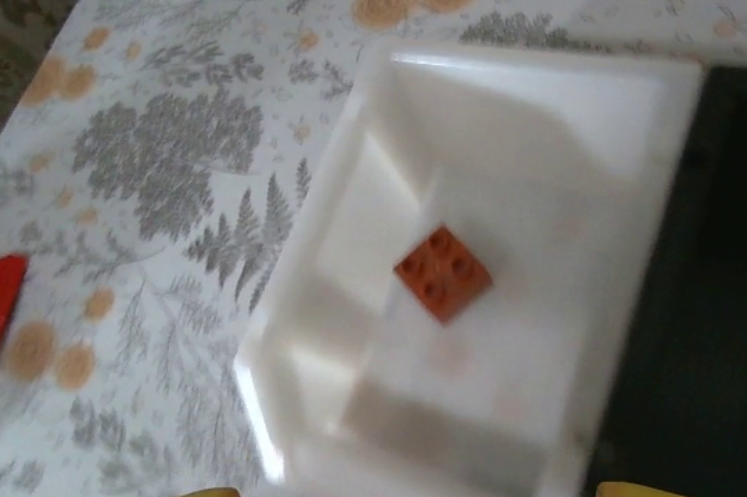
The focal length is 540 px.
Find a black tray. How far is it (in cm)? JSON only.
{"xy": [743, 327], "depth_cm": 21.2}
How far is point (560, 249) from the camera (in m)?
0.25
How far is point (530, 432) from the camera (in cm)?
22.8
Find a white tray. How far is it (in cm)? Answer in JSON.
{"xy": [446, 438], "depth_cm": 23.9}
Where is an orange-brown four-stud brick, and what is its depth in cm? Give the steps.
Location: (441, 272)
Opposite edges: (419, 246), (468, 302)
Size in pixels = √((468 - 419)² + (302 - 246)²) = 74 px
True size ≈ 3.3 cm
Distance from the camera = focal length × true size / size in pixels = 540 × 3.3 / 74 = 24.1 cm
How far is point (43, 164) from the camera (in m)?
0.38
